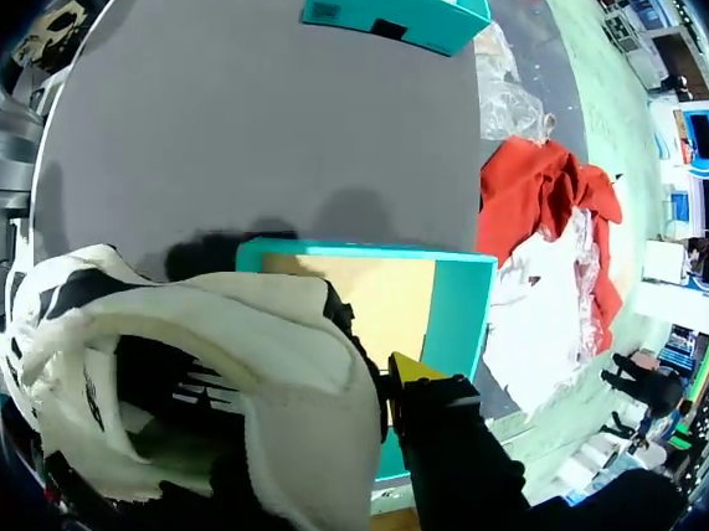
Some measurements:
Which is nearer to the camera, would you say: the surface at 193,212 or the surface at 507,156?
the surface at 193,212

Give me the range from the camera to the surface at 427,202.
The surface at 427,202 sits about 16.3 in away.

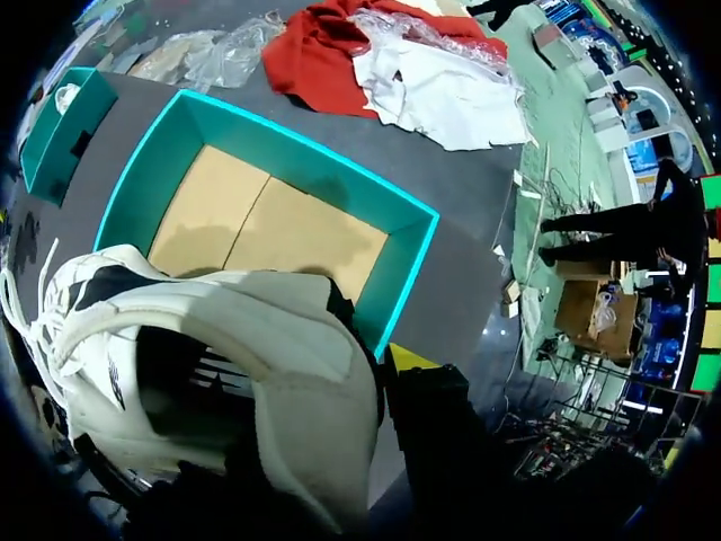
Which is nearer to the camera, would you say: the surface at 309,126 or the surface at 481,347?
the surface at 309,126

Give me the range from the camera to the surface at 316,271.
The surface at 316,271 sits about 13.8 in away.

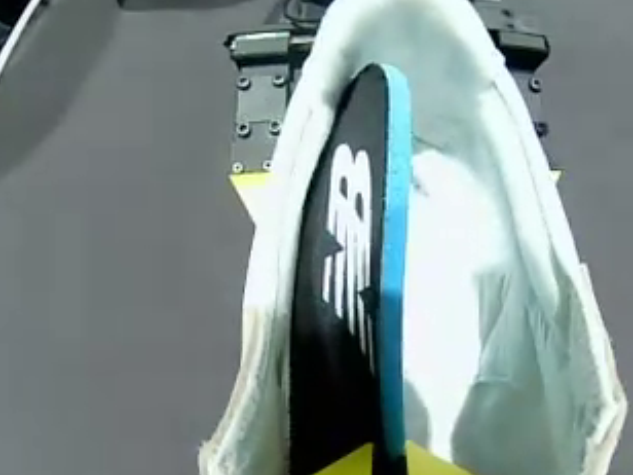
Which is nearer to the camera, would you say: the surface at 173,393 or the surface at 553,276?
the surface at 553,276

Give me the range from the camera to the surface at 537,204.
The surface at 537,204 sits about 3.8 in away.

